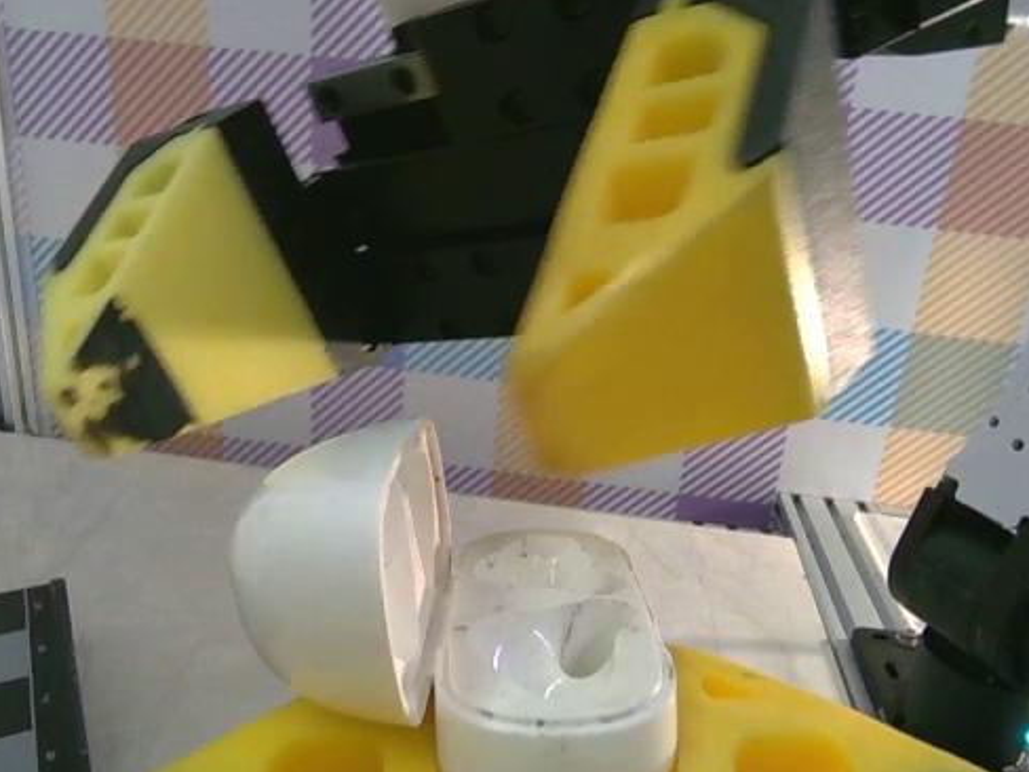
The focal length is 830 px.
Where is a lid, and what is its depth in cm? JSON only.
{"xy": [342, 532], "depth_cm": 6.7}
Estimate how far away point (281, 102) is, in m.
0.694
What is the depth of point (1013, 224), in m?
0.674
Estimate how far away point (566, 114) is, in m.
0.150
